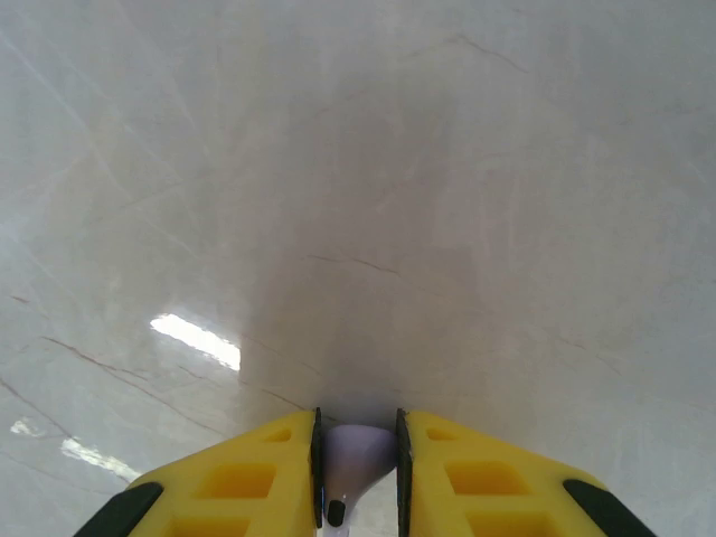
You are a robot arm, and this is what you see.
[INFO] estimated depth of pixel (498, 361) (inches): 3.4
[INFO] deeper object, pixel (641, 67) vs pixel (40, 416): pixel (40, 416)
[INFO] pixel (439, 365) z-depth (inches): 3.5
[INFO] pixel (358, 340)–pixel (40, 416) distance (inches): 2.8
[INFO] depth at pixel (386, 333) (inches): 3.4
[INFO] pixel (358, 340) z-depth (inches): 3.4
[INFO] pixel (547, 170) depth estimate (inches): 3.0
